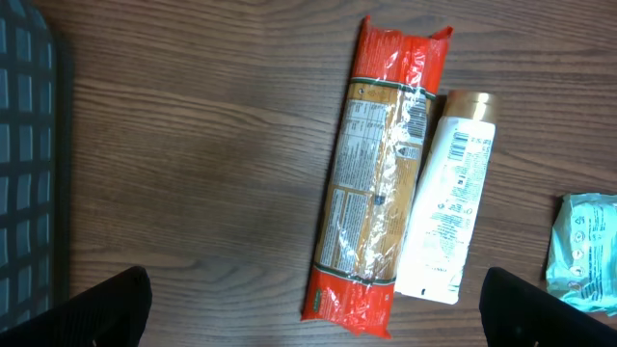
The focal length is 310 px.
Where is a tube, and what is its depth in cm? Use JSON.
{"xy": [448, 192], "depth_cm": 29.6}
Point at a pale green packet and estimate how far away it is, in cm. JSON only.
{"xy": [581, 271], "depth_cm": 32.0}
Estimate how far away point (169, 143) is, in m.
0.311
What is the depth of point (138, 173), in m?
0.312
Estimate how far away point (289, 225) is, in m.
0.324
